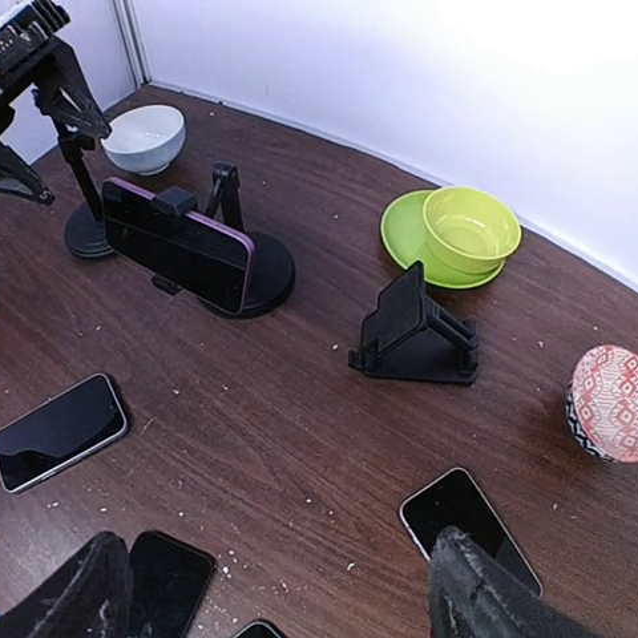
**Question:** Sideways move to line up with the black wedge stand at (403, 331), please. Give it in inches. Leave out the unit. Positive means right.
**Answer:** +4.1

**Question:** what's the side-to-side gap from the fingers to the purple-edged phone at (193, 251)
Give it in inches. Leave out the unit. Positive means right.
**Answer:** -2.3

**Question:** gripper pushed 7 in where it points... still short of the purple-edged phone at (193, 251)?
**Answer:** yes

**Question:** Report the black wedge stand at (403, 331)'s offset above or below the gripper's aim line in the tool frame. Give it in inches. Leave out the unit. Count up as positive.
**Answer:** -2.6

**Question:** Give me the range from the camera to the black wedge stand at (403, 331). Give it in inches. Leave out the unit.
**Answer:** 13.9

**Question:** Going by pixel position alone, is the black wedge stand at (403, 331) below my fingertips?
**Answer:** no

